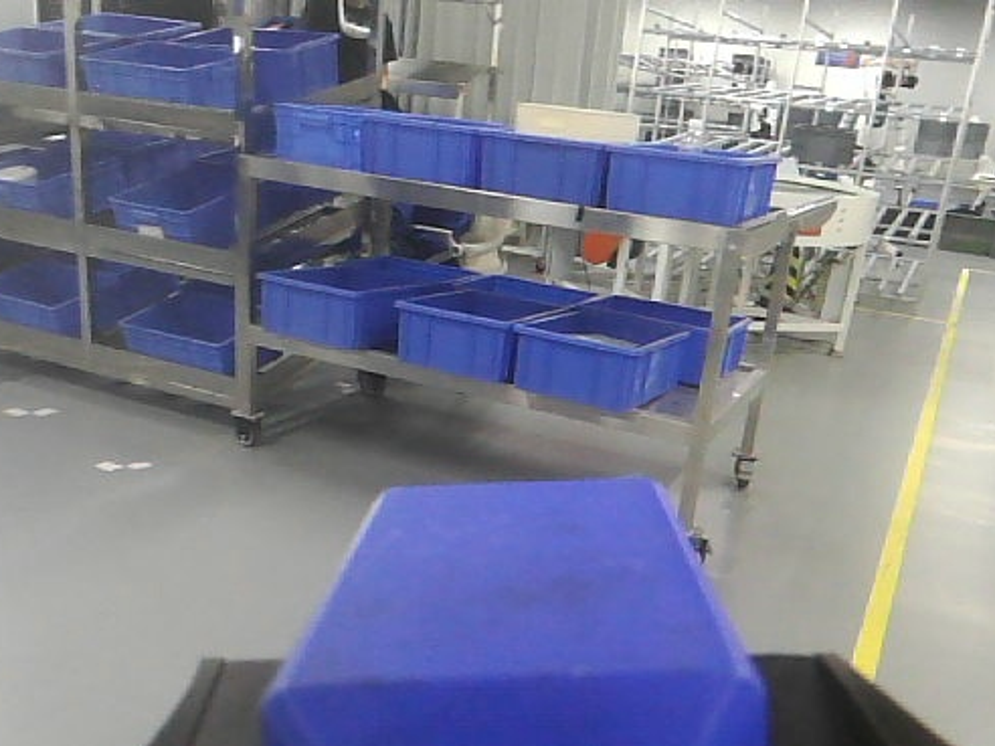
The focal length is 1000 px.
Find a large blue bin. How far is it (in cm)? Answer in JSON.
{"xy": [516, 698], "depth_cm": 7.6}
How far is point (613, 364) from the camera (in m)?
2.47
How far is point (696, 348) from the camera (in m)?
2.73
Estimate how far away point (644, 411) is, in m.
2.52
